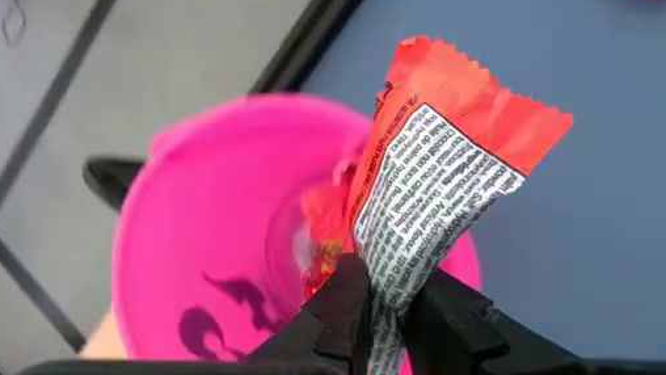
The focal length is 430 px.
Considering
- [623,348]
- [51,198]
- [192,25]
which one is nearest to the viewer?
[623,348]

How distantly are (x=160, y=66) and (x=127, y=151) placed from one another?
28.7 centimetres

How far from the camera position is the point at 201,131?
0.572 ft

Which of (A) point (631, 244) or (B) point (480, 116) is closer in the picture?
(B) point (480, 116)

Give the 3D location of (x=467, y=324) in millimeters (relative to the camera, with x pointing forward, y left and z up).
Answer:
(66, -22, -22)

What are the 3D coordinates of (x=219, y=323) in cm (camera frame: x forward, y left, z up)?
(22.4, 6.0, -7.2)

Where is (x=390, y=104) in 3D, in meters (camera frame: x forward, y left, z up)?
(0.092, -0.012, 0.018)

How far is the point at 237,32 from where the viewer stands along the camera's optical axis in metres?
1.240

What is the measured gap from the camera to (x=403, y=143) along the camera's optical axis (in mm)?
85

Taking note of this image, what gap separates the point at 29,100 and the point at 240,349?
1.673 m

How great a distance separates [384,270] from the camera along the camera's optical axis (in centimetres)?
8.6

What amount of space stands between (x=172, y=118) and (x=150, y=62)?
19.5cm

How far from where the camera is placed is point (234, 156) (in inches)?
7.68

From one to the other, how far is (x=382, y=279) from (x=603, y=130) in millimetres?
205

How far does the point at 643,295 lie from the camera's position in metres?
0.220

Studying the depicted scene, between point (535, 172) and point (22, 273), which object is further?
point (22, 273)

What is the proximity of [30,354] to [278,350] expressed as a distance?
6.168 feet

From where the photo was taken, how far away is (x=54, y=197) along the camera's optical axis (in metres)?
1.465

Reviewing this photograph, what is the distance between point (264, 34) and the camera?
1.213 meters

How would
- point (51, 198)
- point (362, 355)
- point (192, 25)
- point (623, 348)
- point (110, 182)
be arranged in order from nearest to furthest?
point (362, 355), point (623, 348), point (110, 182), point (192, 25), point (51, 198)

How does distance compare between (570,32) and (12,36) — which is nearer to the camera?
(570,32)

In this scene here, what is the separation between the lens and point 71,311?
56.65 inches
